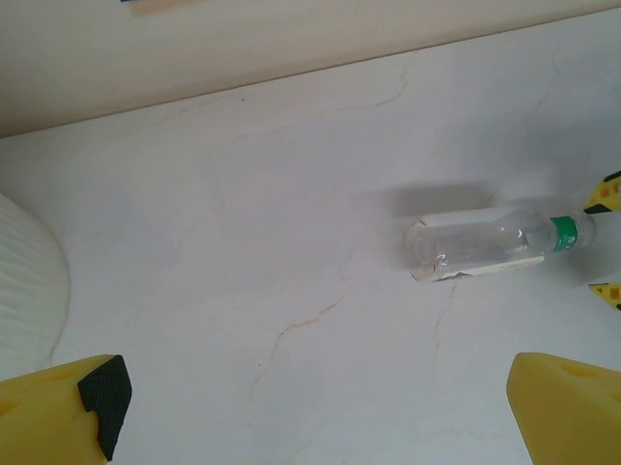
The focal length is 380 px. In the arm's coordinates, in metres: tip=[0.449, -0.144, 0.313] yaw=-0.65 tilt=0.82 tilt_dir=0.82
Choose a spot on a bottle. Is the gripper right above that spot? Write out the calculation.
Bottle: pixel (449, 246)
Going straight down, the gripper lands at: (287, 376)
Error right in the image ≈ 0.147 m
Error up in the image ≈ 0.112 m
Image right, in the arm's axes = (cos(yaw), sin(yaw)) = (cos(-0.65), sin(-0.65)) = (0.796, -0.605)
Image up, in the arm's axes = (-sin(yaw), cos(yaw)) = (0.605, 0.796)
Move = error right × image right + error up × image up = 0.147 × (0.796, -0.605) + 0.112 × (0.605, 0.796) = (0.185, 0.000) m
Goal = tip + move = (0.449, -0.144) + (0.185, 0.000) = (0.634, -0.144) m
Length of the move = √(0.185² + 0.000²) = 0.185 m
Lined up (within 0.02 m)? 0.185 ≥ 0.02, so no
